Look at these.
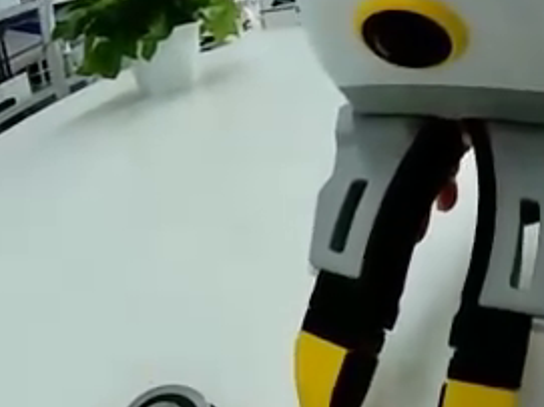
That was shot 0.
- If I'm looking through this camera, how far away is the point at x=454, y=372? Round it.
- 4 in
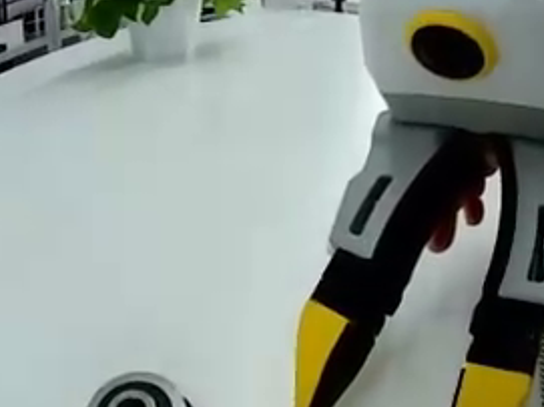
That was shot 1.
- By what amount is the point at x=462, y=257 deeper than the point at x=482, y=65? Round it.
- 5 in
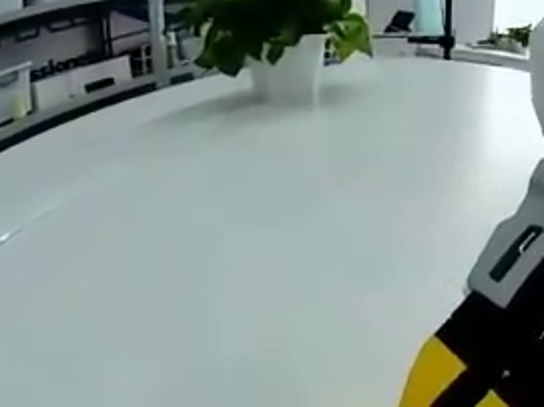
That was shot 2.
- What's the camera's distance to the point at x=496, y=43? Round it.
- 145 in
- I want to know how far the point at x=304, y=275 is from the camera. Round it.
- 10 in
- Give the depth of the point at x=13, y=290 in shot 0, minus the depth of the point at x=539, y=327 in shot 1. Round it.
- 7 in
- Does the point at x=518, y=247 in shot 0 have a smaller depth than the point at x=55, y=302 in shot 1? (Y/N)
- Y
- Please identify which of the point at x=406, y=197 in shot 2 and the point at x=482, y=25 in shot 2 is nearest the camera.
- The point at x=406, y=197 in shot 2
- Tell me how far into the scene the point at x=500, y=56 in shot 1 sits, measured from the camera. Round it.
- 4 in
